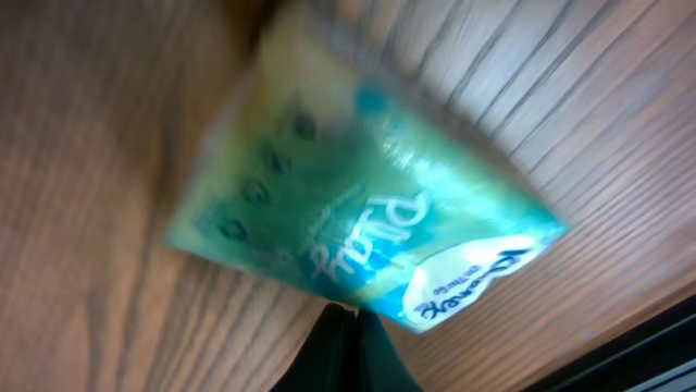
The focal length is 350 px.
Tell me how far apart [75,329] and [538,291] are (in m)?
0.169

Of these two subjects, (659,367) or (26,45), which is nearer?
(26,45)

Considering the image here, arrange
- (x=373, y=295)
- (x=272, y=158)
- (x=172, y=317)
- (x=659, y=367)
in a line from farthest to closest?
1. (x=659, y=367)
2. (x=172, y=317)
3. (x=373, y=295)
4. (x=272, y=158)

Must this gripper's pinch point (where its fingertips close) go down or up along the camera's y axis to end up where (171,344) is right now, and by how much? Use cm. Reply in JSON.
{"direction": "down", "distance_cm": 2.2}

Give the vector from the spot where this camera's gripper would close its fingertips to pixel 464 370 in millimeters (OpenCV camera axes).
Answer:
(56, 50, 73)

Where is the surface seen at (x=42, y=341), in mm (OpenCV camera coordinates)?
(-109, 51, 124)

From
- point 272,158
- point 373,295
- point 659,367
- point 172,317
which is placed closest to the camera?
point 272,158

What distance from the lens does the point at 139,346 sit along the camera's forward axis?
0.131 meters

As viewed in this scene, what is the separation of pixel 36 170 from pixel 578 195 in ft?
0.479

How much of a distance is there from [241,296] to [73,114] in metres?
0.071

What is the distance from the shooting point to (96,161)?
8.4 centimetres

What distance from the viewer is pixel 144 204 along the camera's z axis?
9.3 centimetres

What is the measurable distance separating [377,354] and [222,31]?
0.228 ft

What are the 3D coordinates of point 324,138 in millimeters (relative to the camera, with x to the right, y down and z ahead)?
(-4, -9, 56)

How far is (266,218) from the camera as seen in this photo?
0.210ft

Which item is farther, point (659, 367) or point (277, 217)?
point (659, 367)

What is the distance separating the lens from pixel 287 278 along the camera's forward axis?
0.248 ft

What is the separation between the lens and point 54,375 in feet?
0.451

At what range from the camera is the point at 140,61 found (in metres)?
0.072

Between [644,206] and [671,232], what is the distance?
0.021 m

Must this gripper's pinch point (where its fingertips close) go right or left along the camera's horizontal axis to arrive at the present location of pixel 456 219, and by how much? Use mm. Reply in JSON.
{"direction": "right", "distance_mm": 22}

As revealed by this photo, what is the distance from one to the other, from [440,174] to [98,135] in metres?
0.076

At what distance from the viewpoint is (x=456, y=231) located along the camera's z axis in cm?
7.1

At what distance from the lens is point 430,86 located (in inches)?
3.18

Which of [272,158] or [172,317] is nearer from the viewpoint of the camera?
[272,158]

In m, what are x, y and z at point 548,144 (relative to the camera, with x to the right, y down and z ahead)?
(0.053, -0.014, 0.094)

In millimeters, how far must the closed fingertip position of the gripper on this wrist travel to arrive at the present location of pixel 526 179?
65
